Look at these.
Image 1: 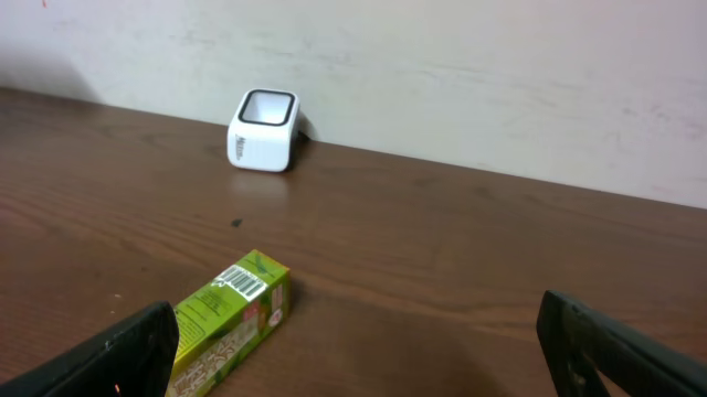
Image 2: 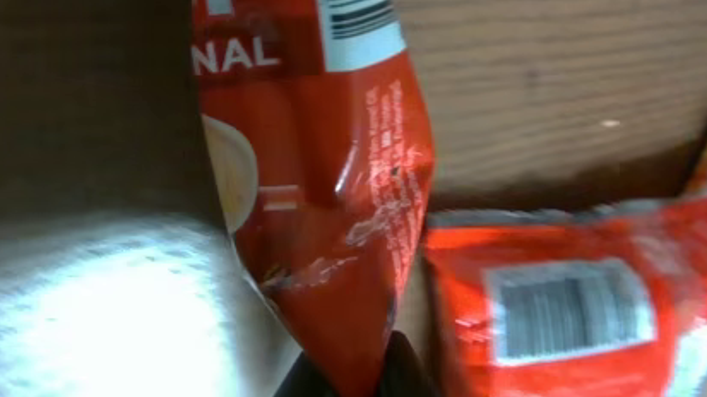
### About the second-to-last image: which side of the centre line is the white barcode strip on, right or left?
left

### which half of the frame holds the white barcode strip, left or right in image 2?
right

